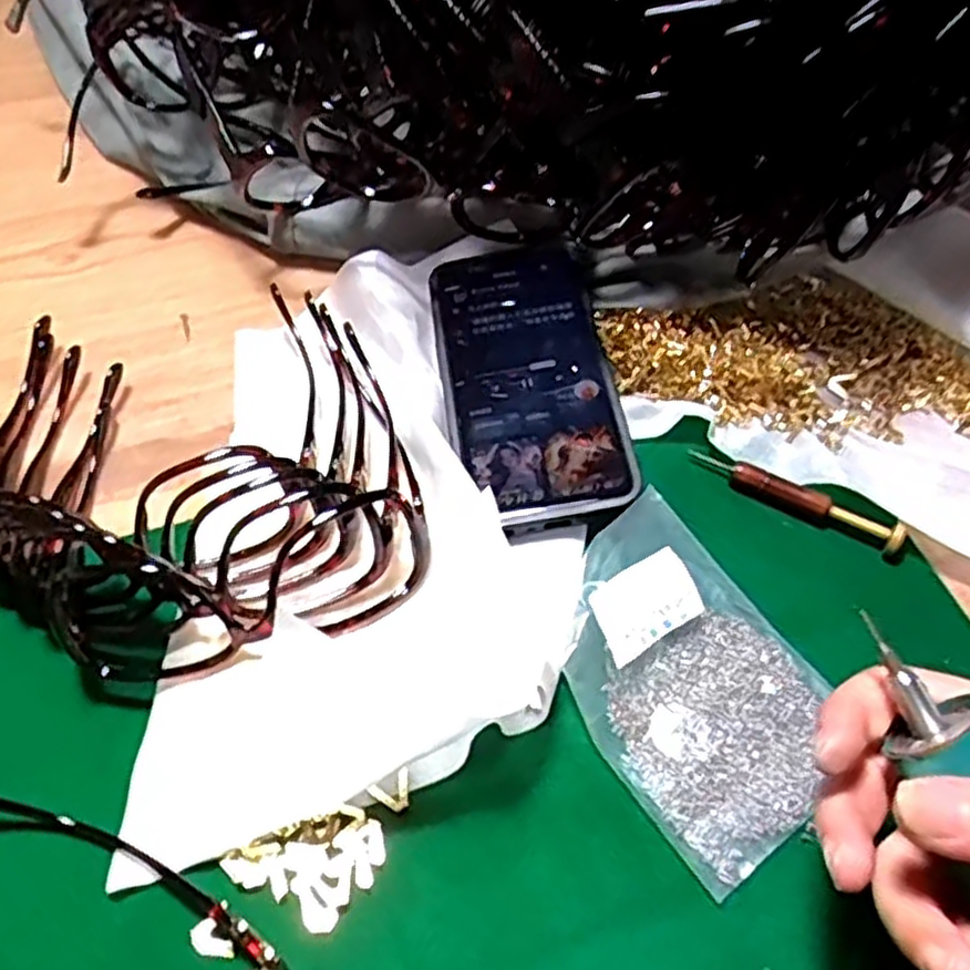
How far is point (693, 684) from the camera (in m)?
0.31
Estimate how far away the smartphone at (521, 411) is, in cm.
39.4
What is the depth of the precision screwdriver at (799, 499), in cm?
38.2
